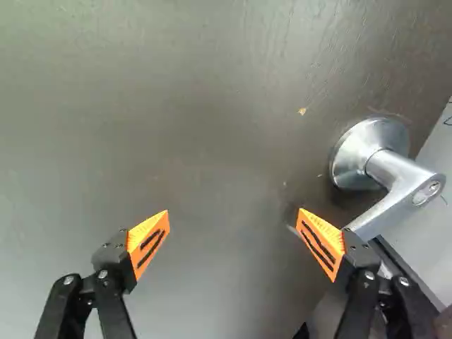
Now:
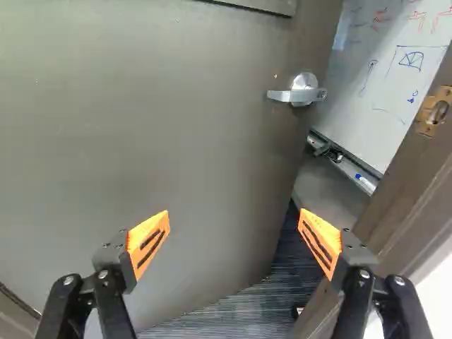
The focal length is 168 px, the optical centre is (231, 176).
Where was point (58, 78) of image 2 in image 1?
out of view
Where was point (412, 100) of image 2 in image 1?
out of view
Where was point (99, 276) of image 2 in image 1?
on the gripper
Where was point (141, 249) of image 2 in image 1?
on the gripper
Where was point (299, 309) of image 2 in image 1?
out of view
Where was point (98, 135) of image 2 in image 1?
out of view
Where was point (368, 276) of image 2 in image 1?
on the gripper
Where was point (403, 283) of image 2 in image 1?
on the gripper
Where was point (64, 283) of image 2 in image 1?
on the gripper
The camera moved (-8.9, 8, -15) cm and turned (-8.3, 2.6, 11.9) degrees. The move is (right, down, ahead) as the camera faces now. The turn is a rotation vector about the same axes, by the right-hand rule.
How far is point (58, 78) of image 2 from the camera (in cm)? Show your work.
In image 1: out of view, so can't triangulate
Depth: about 26.7 cm
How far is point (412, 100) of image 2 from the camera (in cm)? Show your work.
In image 1: out of view, so can't triangulate
Depth: about 54.7 cm
